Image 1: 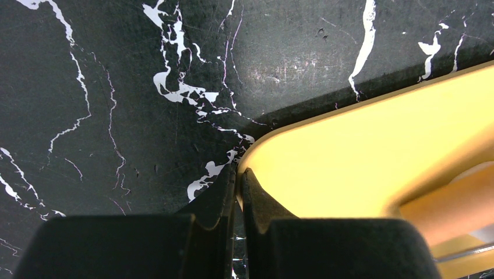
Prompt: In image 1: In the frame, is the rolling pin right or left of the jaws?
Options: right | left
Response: right

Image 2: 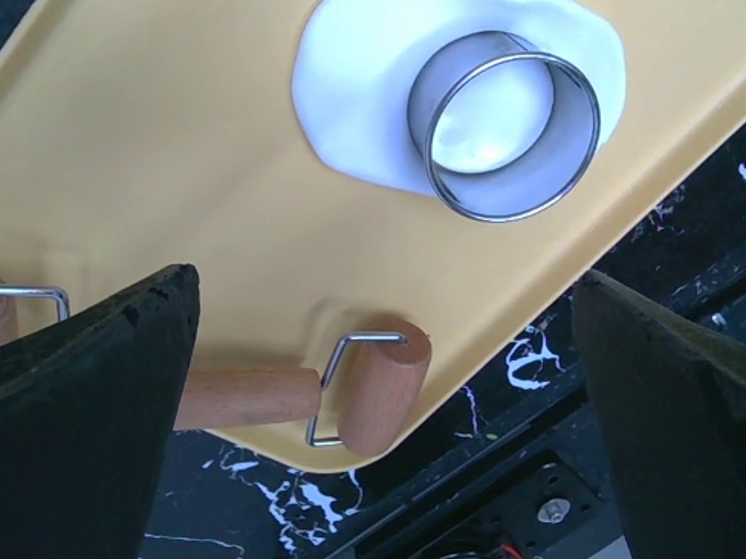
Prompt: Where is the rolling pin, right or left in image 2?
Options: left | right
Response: left

